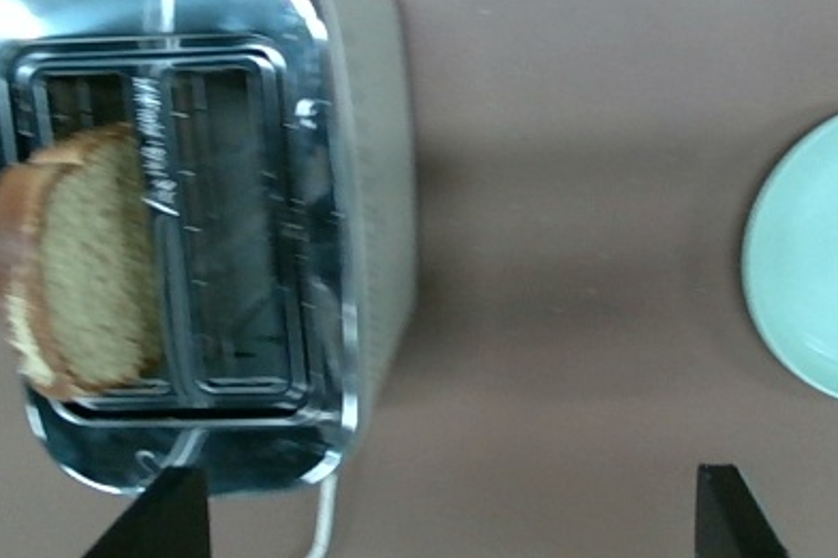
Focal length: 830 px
**Question:** In this photo, is the gripper on the right or the left side of the toaster at [246, 52]? Answer in JSON.
**Answer:** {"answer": "right"}

**Question:** right or left: the slice at [75, 283] position relative to gripper in the photo? Answer in JSON.
**Answer:** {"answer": "left"}

**Question:** Image-space vertical direction needed to move the toaster at [246, 52] onto the slice at [75, 283]: up or down? Answer in JSON.
**Answer:** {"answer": "down"}

